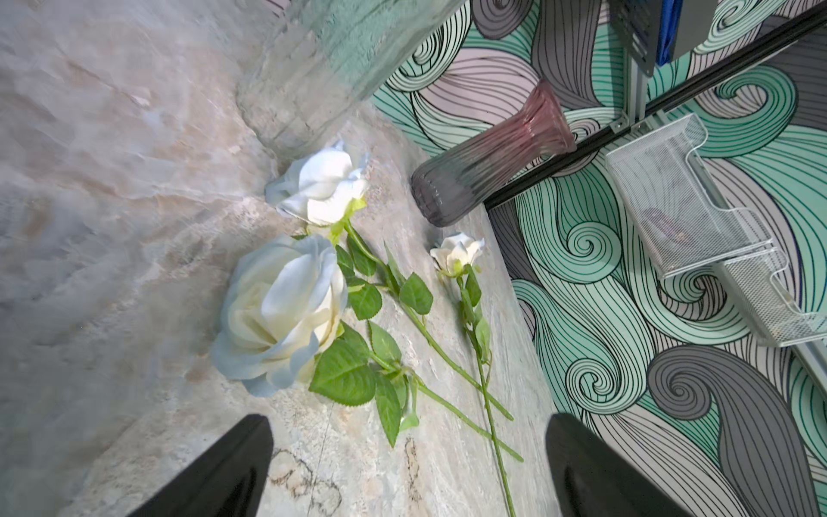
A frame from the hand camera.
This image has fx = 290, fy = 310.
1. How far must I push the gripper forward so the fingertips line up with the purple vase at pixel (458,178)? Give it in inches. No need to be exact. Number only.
14
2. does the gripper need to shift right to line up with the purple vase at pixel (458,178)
Yes
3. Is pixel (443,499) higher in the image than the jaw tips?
No
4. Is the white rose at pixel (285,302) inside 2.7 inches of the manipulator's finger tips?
No
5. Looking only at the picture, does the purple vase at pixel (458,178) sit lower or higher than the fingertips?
Higher
